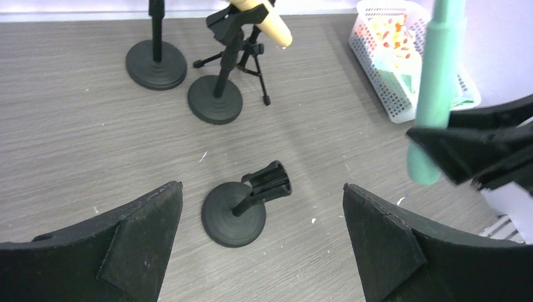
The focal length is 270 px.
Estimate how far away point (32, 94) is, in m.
0.436
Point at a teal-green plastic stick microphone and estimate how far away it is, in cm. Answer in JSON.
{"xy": [447, 25], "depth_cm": 24.1}
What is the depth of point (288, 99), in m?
0.613
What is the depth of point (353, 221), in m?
0.129
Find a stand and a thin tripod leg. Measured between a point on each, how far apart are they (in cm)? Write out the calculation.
Stand: at (234, 210), depth: about 44.6 cm
Thin tripod leg: at (198, 63), depth: about 54.9 cm
Difference across the image: about 28.8 cm
Depth difference = 54.9 - 44.6 = 10.3 cm
Distance = sqrt(difference across the image^2 + depth difference^2) = sqrt(28.8^2 + 10.3^2) = 30.6 cm
